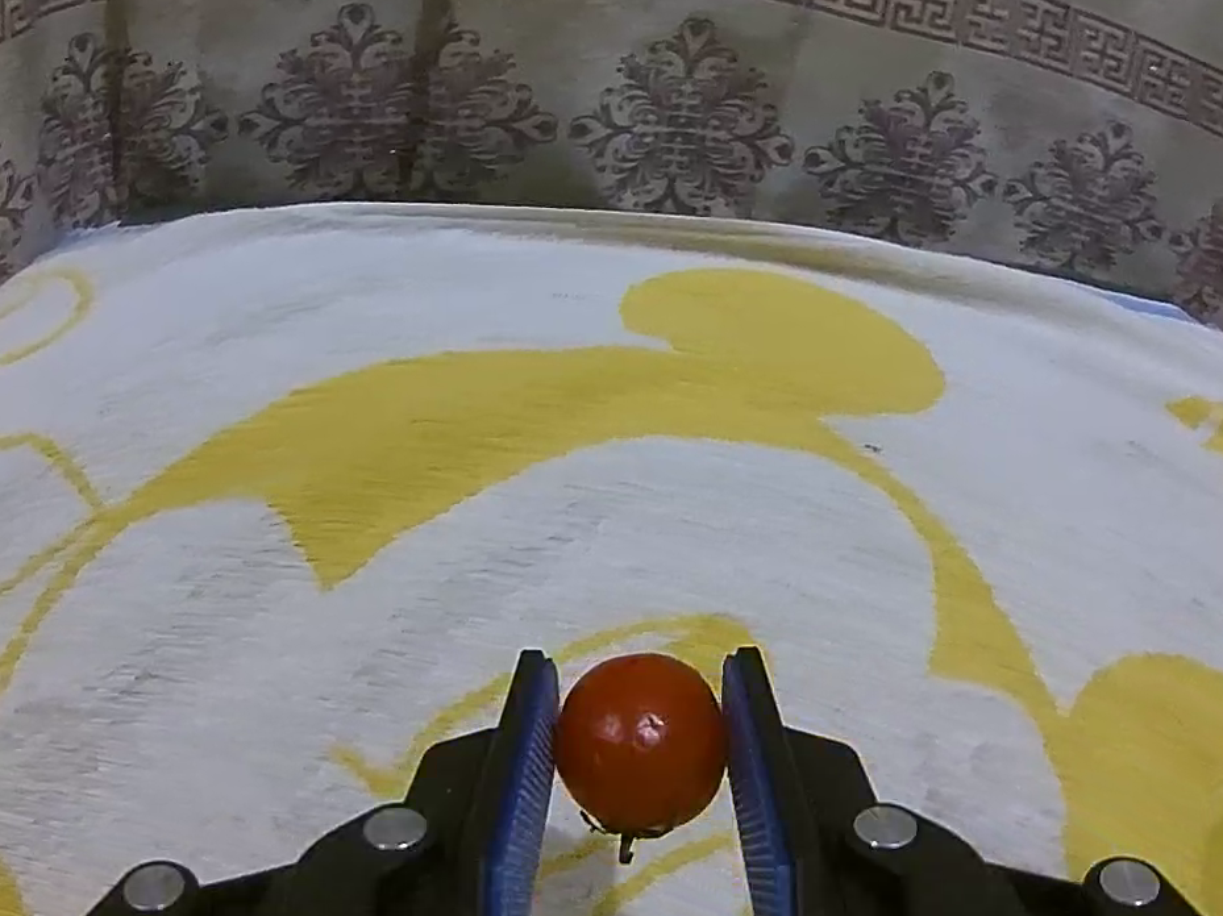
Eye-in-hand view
- Camera distance of the yellow-printed towel?
- 230 millimetres
- will need to grip the red tomato at (644, 741), how wide is it
- 26 millimetres
- In this picture, how far from the camera is the red tomato at (644, 741)?
- 112 millimetres
